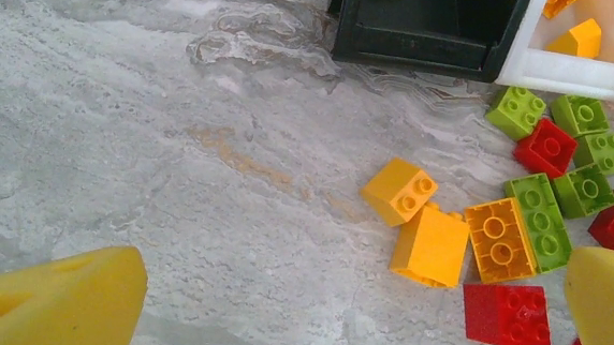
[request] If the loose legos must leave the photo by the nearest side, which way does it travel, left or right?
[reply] Right
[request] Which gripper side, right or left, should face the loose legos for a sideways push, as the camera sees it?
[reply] Right
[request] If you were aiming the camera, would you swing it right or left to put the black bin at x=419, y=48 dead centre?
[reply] Right
